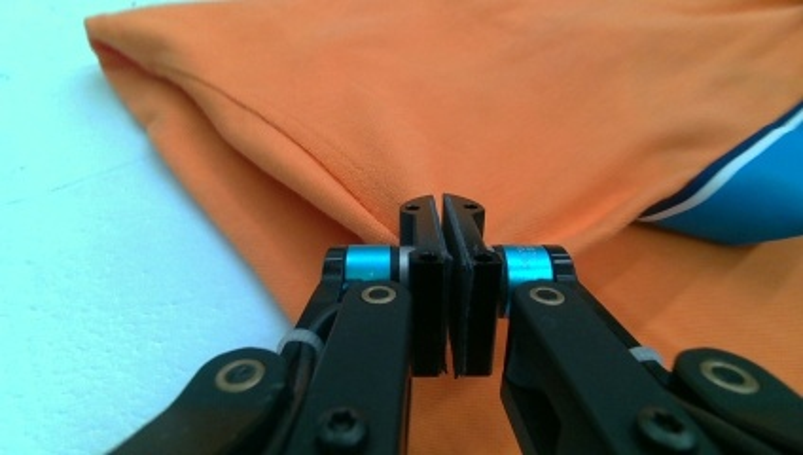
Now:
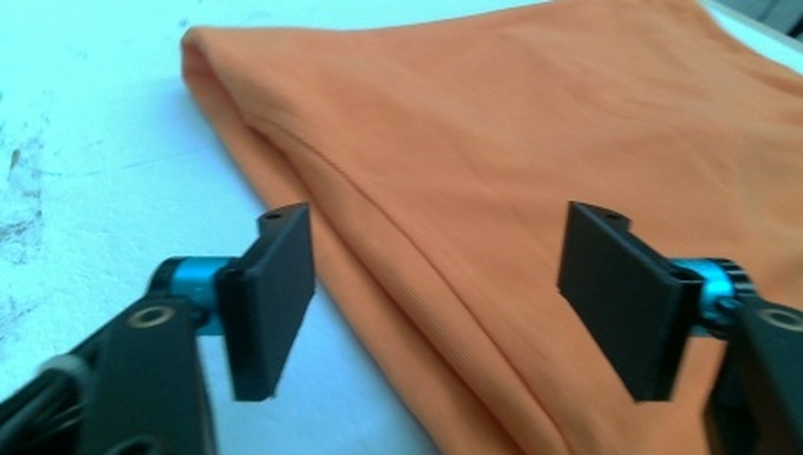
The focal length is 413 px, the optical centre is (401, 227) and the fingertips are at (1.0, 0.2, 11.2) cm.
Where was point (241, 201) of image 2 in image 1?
[178, 212]
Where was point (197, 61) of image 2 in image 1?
[111, 56]
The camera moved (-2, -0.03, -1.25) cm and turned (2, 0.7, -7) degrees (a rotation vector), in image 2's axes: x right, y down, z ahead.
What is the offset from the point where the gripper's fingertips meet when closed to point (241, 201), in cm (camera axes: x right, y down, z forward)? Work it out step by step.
In image 1: (178, 212)
Lens distortion: small
Without the rotation = (178, 212) rotated by (-2, -0.7, 7) degrees = (174, 199)
Parallax in x = 174 − 241 = -67 px
Pixels from centre = 174 − 401 = -227 px
Depth = (focal length × move right − pixels from centre × move ahead) / parallax = (413 × (-2) − (-227) × (-1.25)) / (-67) = (-826 − 283.75) / (-67) = -1109.75 / (-67) = 16.6 cm
Right of the camera = (x − centre x) × depth / focal length = (241 − 401) × 16.6 / 413 = -6.4 cm
Down from the camera = (y − centre y) × depth / focal length = (201 − 227) × 16.6 / 413 = -1.0 cm
From the fingertips = (right, down, depth) − fingertips = (-6.4, -1.0, 16.6) − (1.0, 0.2, 11.2) = (-7.4, -1.2, 5.4) cm
Would the fingertips close on that exact spot? no
